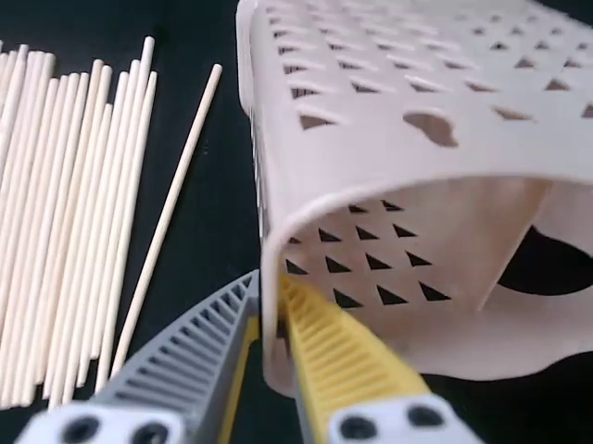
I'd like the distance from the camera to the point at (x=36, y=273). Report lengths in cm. 23.3
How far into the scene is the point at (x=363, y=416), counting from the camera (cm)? 7.2
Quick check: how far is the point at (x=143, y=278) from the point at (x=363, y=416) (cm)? 18.1
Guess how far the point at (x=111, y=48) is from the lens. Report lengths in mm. 262
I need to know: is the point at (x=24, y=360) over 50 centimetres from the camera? Nope.
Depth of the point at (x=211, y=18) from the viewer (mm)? 264
